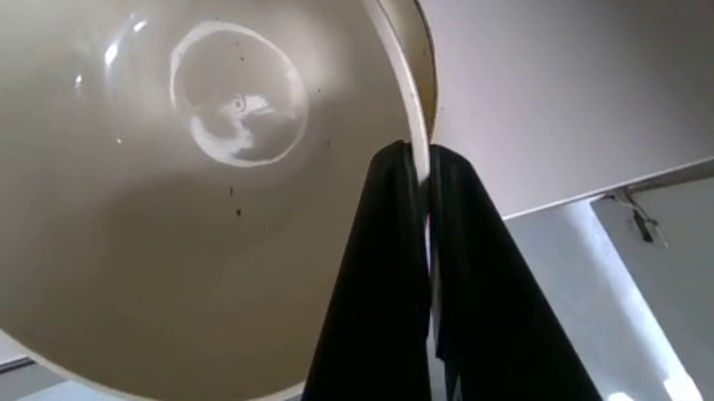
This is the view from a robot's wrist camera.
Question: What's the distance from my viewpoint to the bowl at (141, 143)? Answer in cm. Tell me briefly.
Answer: Roughly 20.1 centimeters.

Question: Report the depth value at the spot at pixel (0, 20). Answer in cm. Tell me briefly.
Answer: It's about 17.0 centimeters away.

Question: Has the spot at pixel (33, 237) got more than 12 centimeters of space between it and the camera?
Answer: Yes.

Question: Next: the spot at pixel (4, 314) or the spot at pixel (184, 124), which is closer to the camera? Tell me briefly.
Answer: It looks like the spot at pixel (4, 314) is nearer.

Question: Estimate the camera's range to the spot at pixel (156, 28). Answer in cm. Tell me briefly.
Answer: That's 18.9 centimeters.

